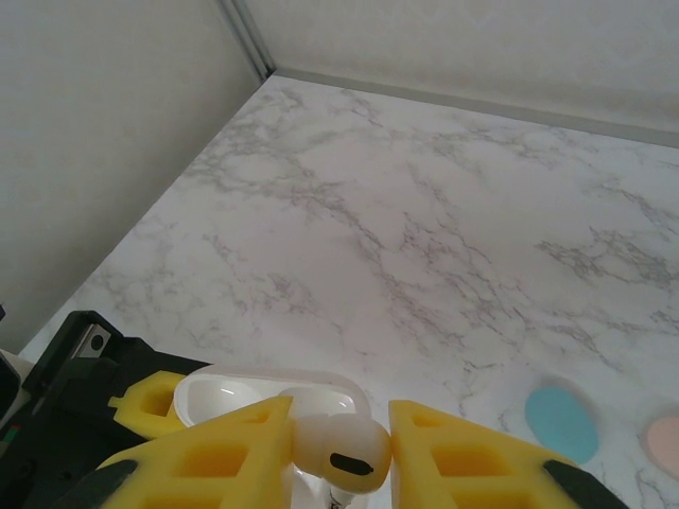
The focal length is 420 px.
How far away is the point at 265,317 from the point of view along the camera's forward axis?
494 mm

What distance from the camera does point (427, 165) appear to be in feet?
1.767

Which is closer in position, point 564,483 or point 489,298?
point 564,483

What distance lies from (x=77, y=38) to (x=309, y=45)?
1.130 ft

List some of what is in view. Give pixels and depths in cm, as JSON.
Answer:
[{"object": "earbud", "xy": [337, 451], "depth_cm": 8.3}]

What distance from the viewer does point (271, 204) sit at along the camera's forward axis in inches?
23.25

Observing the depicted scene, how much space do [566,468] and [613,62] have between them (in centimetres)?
52.3

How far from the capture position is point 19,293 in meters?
0.619

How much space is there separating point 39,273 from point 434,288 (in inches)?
23.39

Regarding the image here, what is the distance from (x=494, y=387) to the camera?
0.377 metres

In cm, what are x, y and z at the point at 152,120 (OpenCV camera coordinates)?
(-31.7, -22.5, 69.2)

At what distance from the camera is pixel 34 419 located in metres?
0.136

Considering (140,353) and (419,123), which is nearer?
(140,353)

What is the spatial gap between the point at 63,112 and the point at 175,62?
0.199 metres

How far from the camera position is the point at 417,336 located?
1.394 feet

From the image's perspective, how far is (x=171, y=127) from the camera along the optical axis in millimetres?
725

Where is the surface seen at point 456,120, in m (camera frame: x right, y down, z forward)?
(0.158, -0.184, 0.566)
